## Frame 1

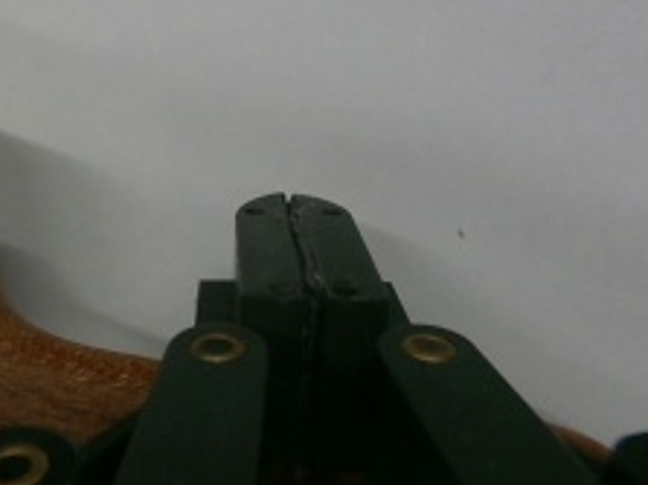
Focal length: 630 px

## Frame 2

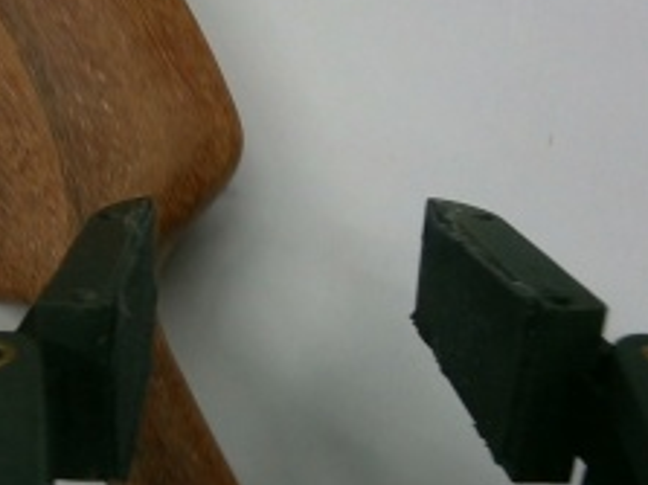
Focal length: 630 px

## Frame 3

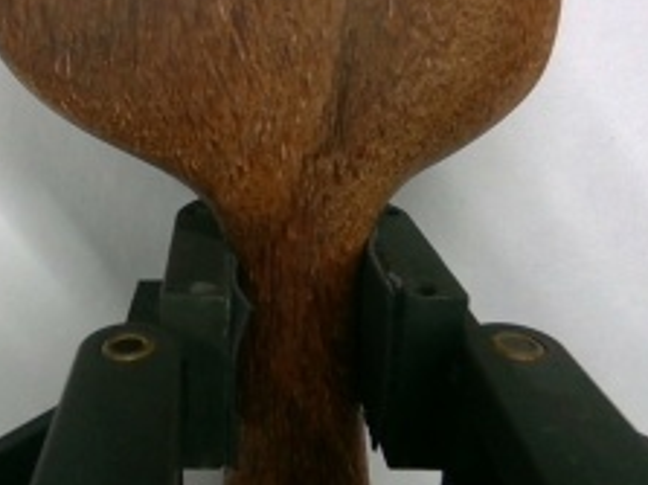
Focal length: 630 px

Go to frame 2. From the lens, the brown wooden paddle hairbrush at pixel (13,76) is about 12cm away.
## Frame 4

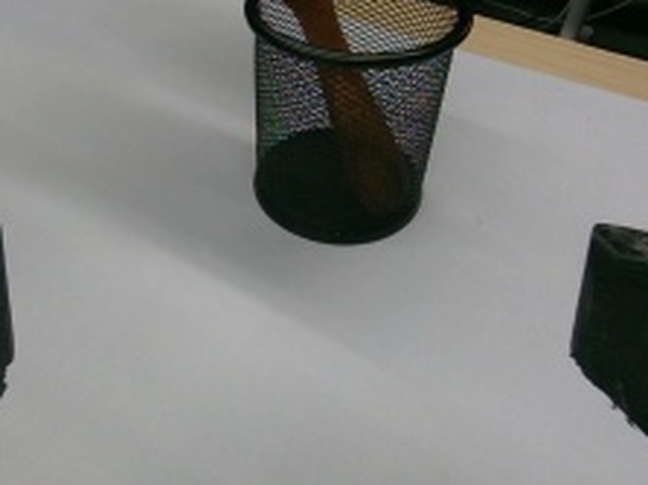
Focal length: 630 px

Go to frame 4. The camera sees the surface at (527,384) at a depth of 25cm.
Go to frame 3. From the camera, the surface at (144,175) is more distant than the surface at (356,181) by 4cm.
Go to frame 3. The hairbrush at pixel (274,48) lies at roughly 6cm from the camera.
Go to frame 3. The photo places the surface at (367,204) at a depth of 7cm.
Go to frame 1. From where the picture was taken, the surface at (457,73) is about 14cm away.
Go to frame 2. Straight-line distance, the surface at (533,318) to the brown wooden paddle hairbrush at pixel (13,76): 11cm.
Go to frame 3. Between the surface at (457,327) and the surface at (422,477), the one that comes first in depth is the surface at (457,327).
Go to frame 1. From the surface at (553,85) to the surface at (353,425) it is 9cm.
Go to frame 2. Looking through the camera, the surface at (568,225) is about 16cm away.
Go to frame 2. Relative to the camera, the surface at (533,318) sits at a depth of 7cm.
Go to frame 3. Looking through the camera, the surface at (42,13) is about 6cm away.
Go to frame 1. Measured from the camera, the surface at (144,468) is 5cm away.
